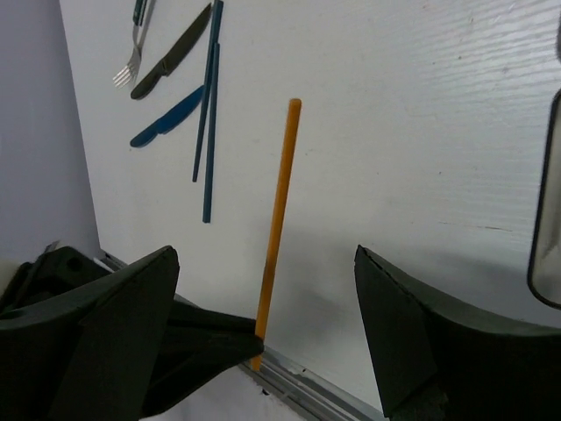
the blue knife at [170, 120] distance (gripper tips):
32.3 cm
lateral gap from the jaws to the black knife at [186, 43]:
left by 9.6 cm
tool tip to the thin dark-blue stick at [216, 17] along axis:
25.9 cm
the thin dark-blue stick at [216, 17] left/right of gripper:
left
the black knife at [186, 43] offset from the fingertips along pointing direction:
28.8 cm
